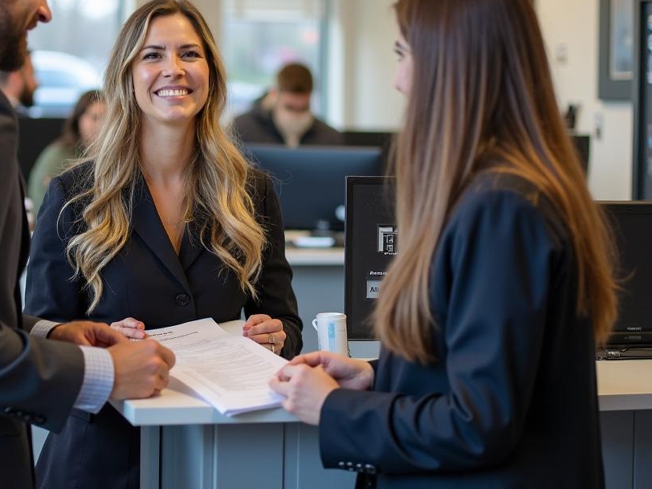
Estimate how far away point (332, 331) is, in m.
2.258
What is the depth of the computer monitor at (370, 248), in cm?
243.4
